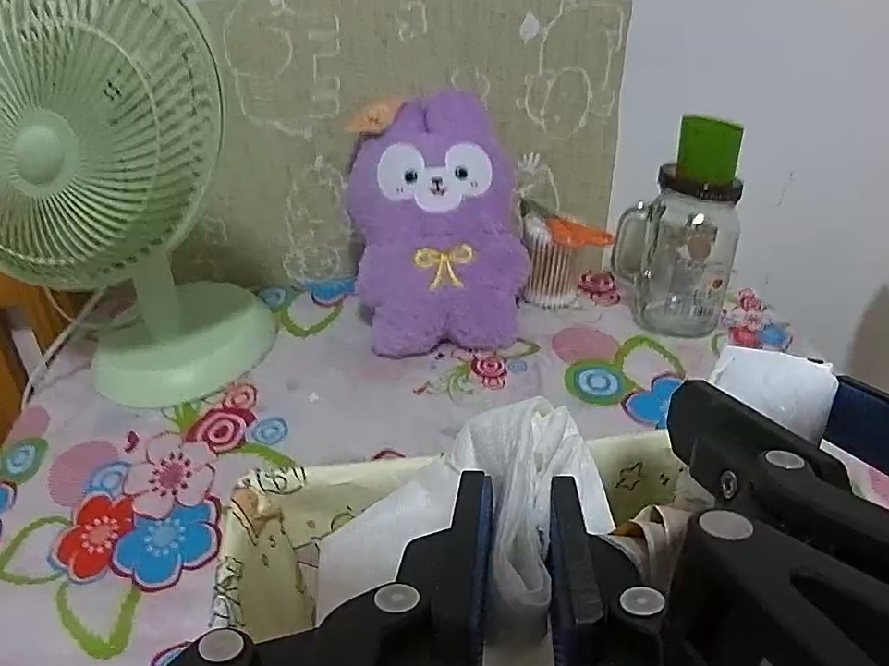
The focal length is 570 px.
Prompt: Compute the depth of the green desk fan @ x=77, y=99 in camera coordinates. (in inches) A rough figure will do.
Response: 8

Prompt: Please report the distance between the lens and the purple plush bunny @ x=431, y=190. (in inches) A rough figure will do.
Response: 16

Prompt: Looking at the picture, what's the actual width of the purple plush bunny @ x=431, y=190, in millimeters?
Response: 119

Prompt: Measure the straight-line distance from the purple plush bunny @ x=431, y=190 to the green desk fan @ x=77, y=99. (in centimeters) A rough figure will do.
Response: 27

